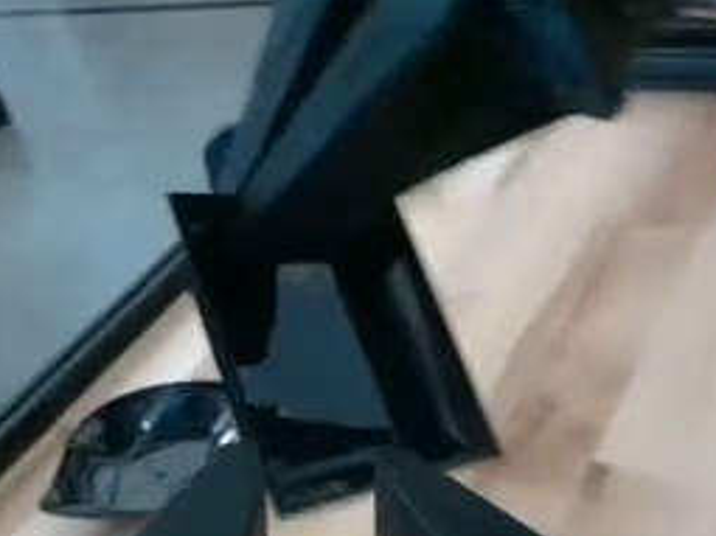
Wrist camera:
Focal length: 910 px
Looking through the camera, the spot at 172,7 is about 394.6 cm away.
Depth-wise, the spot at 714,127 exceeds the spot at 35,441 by 11.0 cm.
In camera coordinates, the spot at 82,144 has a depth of 299.7 cm.
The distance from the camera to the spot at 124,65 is 350.5 cm.
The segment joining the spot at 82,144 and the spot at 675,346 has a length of 280.8 cm.
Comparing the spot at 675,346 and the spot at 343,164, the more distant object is the spot at 675,346.
